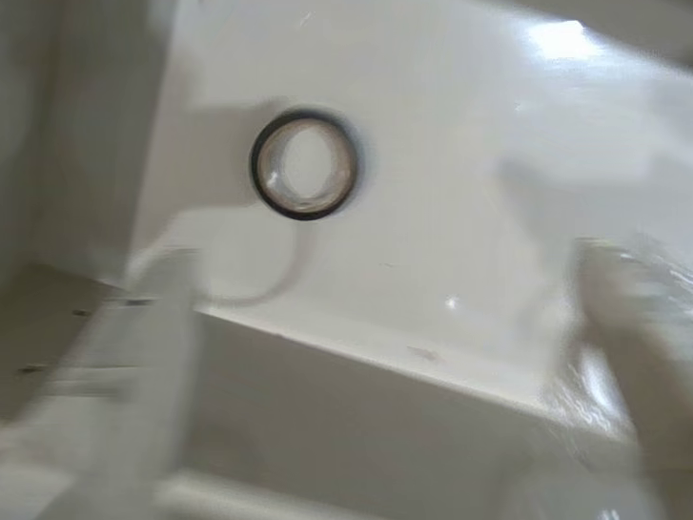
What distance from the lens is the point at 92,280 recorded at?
431 mm

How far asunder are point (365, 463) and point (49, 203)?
0.268m

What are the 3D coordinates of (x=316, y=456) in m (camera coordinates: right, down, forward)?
(-0.016, 0.111, 0.345)

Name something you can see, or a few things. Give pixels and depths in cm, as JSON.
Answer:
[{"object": "small black tape roll", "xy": [305, 164], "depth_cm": 40.6}]

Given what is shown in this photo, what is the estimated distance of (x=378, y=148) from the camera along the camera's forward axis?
40.3 cm

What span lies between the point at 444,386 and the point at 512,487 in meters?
0.097

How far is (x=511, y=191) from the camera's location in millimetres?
410

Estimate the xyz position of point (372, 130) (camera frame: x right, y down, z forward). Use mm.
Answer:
(17, -81, 399)

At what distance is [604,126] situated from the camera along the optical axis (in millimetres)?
397

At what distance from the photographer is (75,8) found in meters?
0.376

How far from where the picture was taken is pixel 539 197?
41.1cm

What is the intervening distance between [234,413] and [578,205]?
10.06 inches

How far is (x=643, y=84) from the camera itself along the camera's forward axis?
389 millimetres

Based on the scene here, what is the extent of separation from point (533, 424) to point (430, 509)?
0.455ft

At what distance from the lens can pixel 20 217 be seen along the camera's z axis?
387 millimetres
